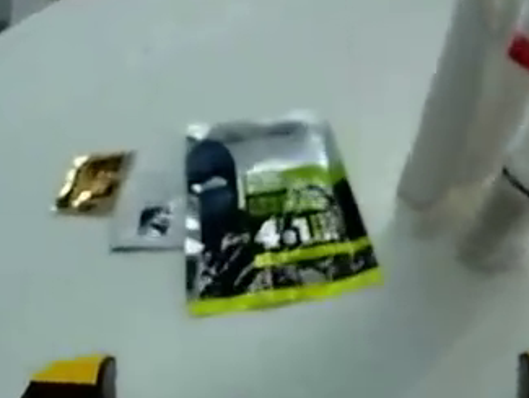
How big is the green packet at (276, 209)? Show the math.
Real size ≈ 11.7 cm
Opposite edges: (186, 221), (354, 200)
Size in pixels = √((354 - 186)² + (221 - 200)²) = 169 px
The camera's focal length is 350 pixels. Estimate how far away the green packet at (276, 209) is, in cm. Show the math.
Distance from the camera = focal length · real size / size in pixels = 350 · 11.7 / 169 = 24.2 cm
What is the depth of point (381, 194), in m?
0.246
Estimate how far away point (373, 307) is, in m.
0.198
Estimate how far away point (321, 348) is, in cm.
18.3
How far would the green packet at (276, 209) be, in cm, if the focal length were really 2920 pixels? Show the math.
Distance from the camera = focal length · real size / size in pixels = 2920 · 11.7 / 169 = 202.2 cm
